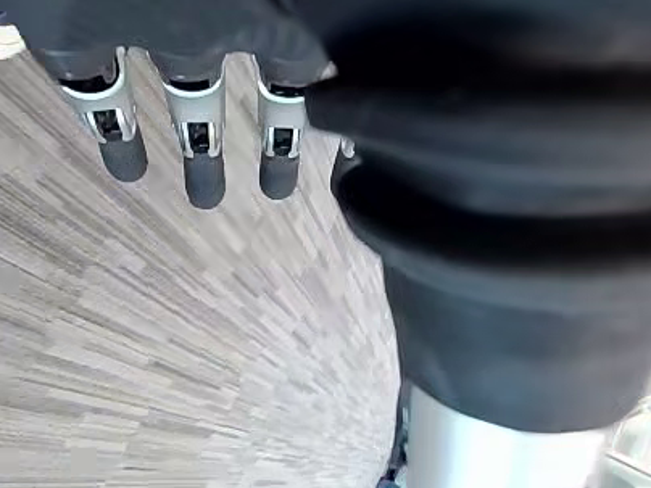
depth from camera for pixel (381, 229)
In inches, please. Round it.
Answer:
About 3 inches
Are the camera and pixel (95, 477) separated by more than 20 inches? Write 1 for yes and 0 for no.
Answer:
1
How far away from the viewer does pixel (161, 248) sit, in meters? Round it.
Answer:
About 1.00 meters
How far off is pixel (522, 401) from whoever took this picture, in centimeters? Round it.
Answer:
About 8 centimeters
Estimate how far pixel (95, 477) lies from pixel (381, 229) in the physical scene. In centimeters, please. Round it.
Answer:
About 131 centimeters
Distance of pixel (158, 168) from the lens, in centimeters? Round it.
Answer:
About 90 centimeters
